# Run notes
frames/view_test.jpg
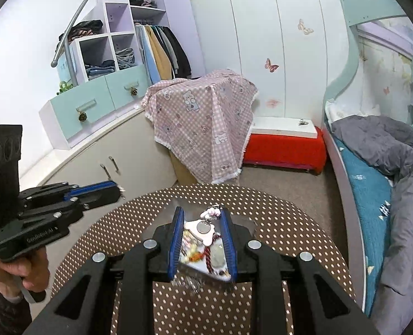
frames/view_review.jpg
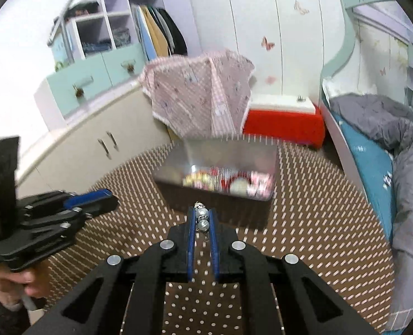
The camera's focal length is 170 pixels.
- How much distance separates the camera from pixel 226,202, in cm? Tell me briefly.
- Roughly 16.9 centimetres from the viewpoint.
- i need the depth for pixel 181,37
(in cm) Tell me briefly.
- Depth: 118.3 centimetres.
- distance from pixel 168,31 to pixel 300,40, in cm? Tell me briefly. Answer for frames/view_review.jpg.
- Best guess: 111.1 centimetres.
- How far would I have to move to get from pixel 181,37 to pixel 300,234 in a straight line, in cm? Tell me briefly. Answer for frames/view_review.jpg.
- Best guess: 161.7 centimetres.
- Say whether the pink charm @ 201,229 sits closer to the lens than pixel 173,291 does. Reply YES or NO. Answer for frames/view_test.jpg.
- YES.
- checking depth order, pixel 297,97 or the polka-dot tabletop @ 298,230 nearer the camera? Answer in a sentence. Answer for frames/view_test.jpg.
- The polka-dot tabletop @ 298,230 is the nearer one.
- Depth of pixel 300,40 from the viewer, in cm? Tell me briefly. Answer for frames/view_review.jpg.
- Maybe 99.5 centimetres.
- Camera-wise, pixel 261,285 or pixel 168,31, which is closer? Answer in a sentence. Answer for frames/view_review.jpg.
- That would be pixel 261,285.
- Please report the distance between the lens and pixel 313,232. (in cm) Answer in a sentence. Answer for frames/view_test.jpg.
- It's 24.2 centimetres away.
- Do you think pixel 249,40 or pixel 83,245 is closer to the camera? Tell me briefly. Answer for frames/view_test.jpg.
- Going with pixel 83,245.
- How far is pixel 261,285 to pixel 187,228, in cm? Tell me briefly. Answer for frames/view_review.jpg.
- Roughly 5.5 centimetres.
